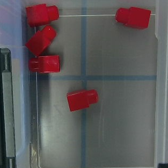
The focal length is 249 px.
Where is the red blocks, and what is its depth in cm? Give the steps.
Position in the image: (81, 99)
Opposite edges: (67, 102), (97, 96)
Span in the image = √((97 − 67)² + (102 − 96)²) = 31 px
Real span ≈ 5.7 cm
Depth = focal length × real span ÷ span in the image = 249 × 5.7 ÷ 31 = 45.8 cm
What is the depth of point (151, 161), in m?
0.50
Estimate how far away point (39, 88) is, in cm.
48.8
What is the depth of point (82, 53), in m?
0.48
